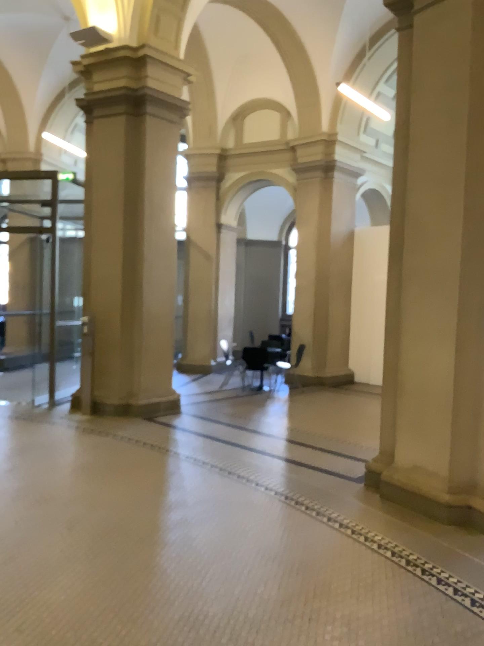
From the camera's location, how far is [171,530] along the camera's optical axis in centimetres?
370

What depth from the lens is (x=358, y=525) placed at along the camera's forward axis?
390 centimetres

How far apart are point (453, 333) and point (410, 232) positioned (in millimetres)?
919

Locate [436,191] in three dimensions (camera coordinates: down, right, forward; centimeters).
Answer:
(-94, 147, 412)

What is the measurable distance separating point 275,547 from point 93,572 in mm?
1132

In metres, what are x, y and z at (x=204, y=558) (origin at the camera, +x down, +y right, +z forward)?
(1.48, -0.23, 3.33)

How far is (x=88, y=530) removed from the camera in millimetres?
3672

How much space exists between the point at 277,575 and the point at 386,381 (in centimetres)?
192

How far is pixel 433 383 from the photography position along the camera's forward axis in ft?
13.5

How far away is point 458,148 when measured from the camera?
395 cm

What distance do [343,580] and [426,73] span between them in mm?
3665

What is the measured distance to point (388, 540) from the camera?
3666 mm

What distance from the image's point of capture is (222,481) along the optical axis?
4688mm

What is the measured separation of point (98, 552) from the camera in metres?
3.35

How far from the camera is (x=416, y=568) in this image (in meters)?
3.31

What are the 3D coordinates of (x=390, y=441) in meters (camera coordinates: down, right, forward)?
(1.04, 1.23, 4.49)
